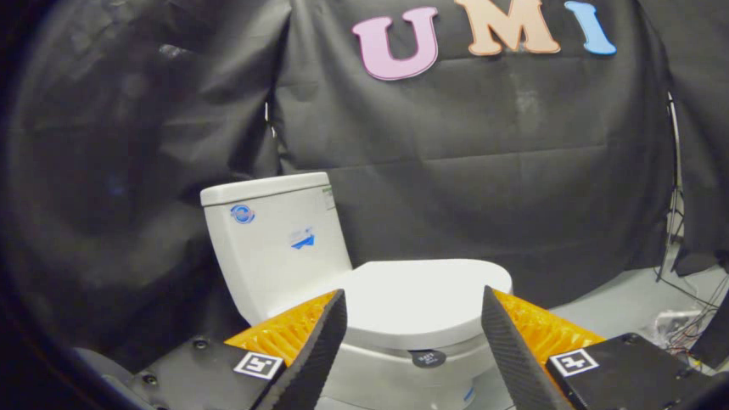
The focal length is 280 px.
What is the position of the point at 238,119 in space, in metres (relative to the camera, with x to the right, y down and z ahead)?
(-0.401, -0.286, 0.757)

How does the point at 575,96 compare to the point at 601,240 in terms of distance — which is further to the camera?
the point at 601,240

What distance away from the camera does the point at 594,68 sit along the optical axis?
0.554 m

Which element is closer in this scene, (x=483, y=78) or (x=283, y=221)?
(x=283, y=221)

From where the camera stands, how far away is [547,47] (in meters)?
0.594

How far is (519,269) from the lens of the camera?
777 millimetres

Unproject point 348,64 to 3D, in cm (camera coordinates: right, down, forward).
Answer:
(-7.7, -53.8, 83.5)

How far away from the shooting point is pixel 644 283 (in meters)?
0.578

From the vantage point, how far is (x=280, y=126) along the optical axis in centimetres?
93.4

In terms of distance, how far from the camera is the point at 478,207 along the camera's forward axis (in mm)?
780

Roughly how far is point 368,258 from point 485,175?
49.5 centimetres

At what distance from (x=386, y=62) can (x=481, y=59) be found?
305 mm

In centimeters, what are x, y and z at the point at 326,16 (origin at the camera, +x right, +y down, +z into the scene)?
(-19.1, -79.7, 81.4)

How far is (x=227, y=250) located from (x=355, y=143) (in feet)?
1.818

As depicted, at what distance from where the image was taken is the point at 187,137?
24.08 inches

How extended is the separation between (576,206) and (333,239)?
2.399 ft

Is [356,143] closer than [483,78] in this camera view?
No

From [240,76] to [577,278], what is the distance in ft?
4.506

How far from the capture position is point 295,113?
0.920 meters

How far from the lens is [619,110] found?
0.555 m

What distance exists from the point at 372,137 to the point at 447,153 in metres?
0.246
